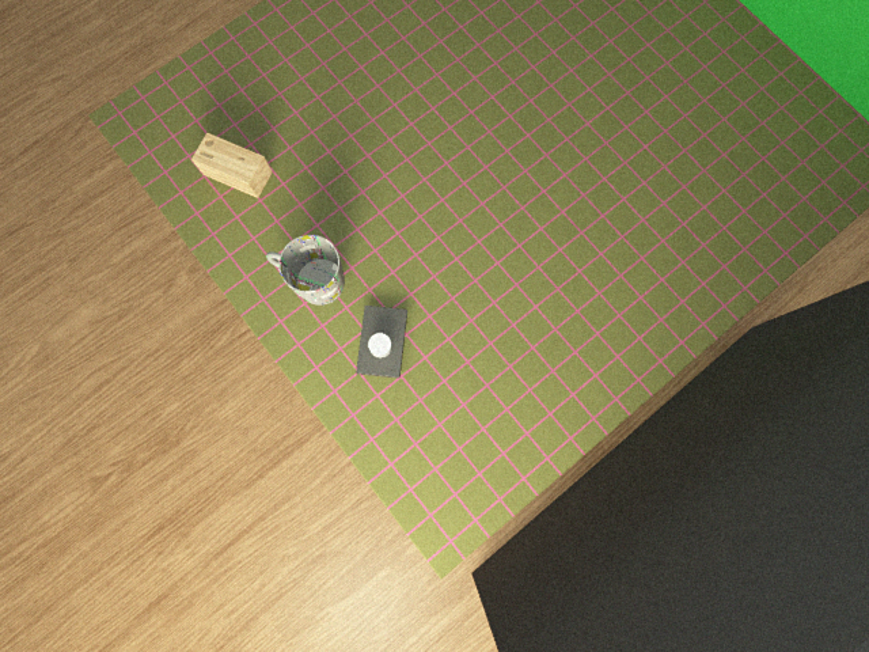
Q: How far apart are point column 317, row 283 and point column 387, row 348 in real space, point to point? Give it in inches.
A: 7 in
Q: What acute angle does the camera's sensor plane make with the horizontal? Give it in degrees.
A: 12°
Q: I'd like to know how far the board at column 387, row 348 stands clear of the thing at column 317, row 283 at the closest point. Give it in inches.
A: 2 in
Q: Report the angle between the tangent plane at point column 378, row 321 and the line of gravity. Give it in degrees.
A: 90°
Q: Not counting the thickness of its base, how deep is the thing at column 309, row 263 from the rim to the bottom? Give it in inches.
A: 4 in
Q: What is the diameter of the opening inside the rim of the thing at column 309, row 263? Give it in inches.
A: 3 in
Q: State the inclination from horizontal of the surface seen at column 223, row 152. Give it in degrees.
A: 0°
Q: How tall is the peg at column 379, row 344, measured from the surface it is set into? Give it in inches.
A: 1 in
